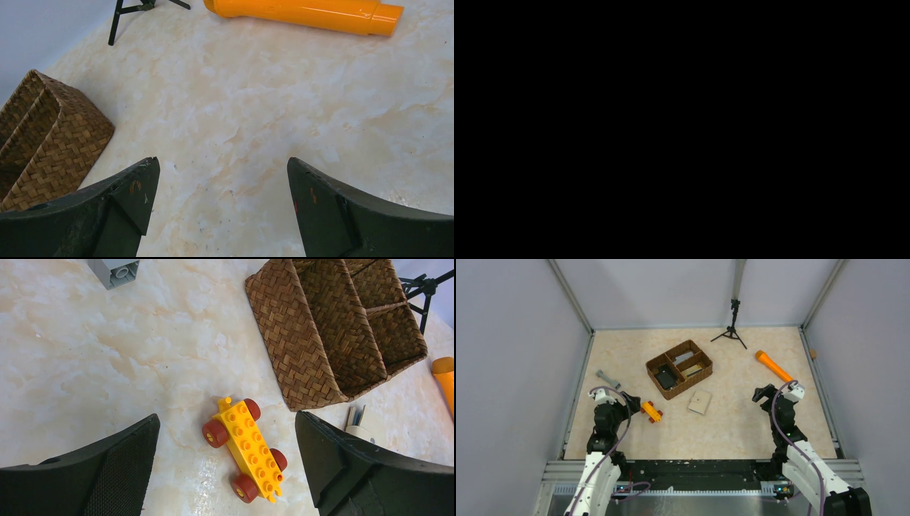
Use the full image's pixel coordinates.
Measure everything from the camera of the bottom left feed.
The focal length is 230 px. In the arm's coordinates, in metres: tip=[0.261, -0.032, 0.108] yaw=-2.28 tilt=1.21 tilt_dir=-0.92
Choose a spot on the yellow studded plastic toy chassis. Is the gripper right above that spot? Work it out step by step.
Yellow studded plastic toy chassis: at (245, 449)
Spot straight below the gripper: (183, 430)
Gap right in the image ~ 0.053 m
Gap up in the image ~ -0.018 m
Image right, in the arm's axes = (cos(yaw), sin(yaw)) = (cos(-2.28), sin(-2.28)) = (-0.651, -0.759)
Image up, in the arm's axes = (-sin(yaw), cos(yaw)) = (0.759, -0.651)
Move = gap right * image right + gap up * image up = 0.053 * (-0.651, -0.759) + (-0.018) * (0.759, -0.651) = (-0.048, -0.029) m
Goal = tip + move = (0.261, -0.032) + (-0.048, -0.029) = (0.213, -0.061) m
Distance to move = sqrt((-0.048)**2 + (-0.029)**2) = 0.056 m
Lined up (within 0.02 m)? 0.056 >= 0.02, so no
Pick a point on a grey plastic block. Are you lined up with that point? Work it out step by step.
Grey plastic block: at (115, 269)
Spot straight below the gripper: (183, 430)
Gap right in the image ~ -0.081 m
Gap up in the image ~ 0.133 m
Image right, in the arm's axes = (cos(yaw), sin(yaw)) = (cos(-2.28), sin(-2.28)) = (-0.651, -0.759)
Image up, in the arm's axes = (-sin(yaw), cos(yaw)) = (0.759, -0.651)
Move = gap right * image right + gap up * image up = -0.081 * (-0.651, -0.759) + 0.133 * (0.759, -0.651) = (0.154, -0.025) m
Goal = tip + move = (0.261, -0.032) + (0.154, -0.025) = (0.415, -0.057) m
Distance to move = sqrt(0.154**2 + (-0.025)**2) = 0.156 m
Lined up (within 0.02 m)? 0.156 >= 0.02, so no
